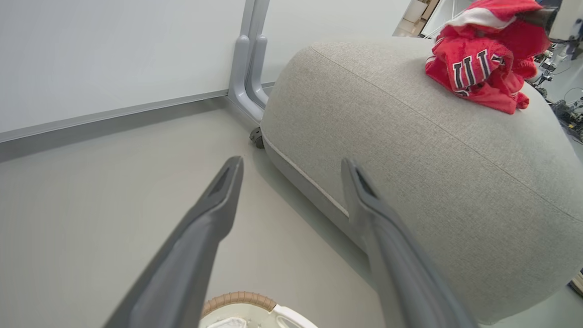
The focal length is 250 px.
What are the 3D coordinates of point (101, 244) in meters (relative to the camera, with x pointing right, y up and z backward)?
(-0.325, -0.138, -0.397)

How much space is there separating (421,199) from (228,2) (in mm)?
594

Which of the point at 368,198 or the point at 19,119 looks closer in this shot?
the point at 368,198

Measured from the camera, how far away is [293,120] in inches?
19.17

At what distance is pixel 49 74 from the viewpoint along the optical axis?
0.41 m

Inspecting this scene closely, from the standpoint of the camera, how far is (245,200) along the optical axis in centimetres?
56.6

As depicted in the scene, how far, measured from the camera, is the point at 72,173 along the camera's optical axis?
47.0 cm

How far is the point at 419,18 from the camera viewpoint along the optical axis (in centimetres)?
386.4

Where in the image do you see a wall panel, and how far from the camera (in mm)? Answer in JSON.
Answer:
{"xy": [88, 44], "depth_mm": 430}

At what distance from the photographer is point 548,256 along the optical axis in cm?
30.3

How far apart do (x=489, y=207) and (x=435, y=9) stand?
14.481 ft

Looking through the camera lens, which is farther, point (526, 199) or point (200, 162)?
point (200, 162)

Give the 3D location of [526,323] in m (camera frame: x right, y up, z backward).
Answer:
(0.561, -0.381, -0.547)

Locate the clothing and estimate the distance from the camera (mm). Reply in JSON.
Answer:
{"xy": [485, 55], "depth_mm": 343}

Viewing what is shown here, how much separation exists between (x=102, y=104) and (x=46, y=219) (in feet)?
0.85

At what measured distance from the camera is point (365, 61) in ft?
1.43

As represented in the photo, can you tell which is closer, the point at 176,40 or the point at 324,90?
the point at 324,90

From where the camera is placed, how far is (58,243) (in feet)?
1.23

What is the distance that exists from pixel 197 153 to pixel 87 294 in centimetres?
36.8
